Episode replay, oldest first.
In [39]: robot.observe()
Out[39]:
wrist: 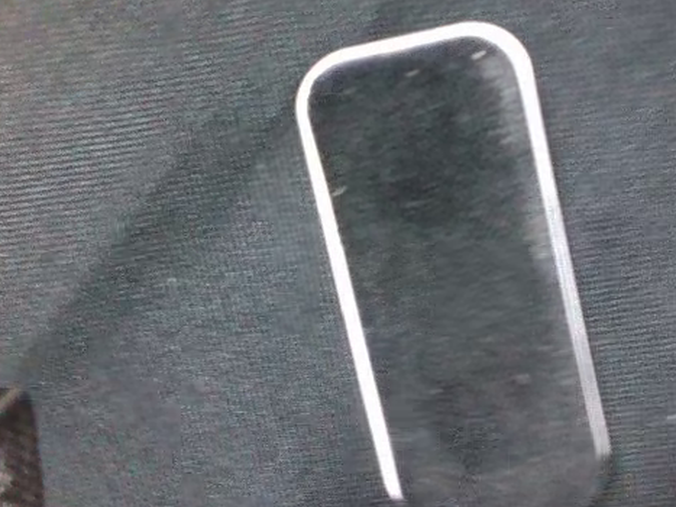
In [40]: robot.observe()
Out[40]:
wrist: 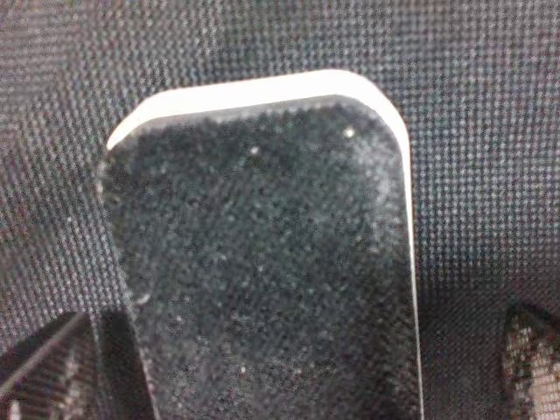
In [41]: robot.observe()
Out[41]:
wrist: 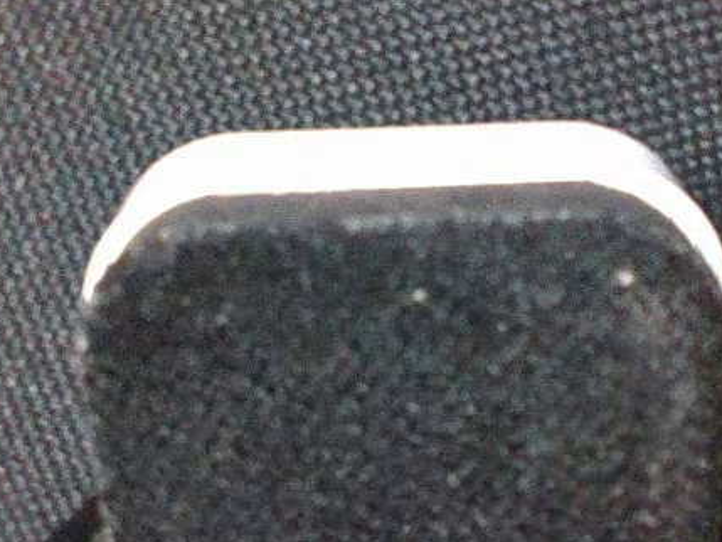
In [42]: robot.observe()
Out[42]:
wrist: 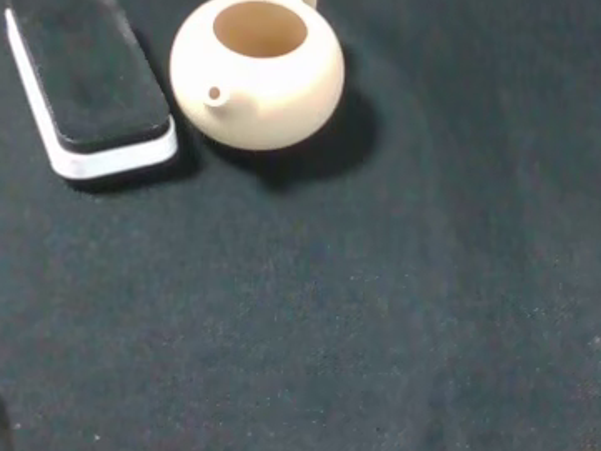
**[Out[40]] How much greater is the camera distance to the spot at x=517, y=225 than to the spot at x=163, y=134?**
36 millimetres

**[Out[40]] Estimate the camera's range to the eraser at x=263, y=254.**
96 millimetres

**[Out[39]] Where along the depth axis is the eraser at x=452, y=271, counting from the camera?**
233 millimetres

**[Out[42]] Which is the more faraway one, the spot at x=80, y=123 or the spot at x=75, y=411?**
the spot at x=80, y=123

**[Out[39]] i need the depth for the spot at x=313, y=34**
239 millimetres

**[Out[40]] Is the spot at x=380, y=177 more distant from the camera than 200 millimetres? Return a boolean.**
false

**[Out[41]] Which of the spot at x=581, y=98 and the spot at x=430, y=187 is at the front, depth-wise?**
the spot at x=430, y=187

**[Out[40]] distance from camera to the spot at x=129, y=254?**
96 millimetres

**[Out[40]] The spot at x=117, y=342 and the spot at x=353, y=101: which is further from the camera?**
the spot at x=117, y=342

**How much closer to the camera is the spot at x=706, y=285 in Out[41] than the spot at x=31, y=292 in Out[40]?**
48 millimetres

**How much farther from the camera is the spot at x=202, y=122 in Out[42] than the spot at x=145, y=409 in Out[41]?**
393 millimetres

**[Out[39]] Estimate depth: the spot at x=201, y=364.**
257 millimetres

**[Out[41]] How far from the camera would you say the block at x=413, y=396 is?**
86 millimetres

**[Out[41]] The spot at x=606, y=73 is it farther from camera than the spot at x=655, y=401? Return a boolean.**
true

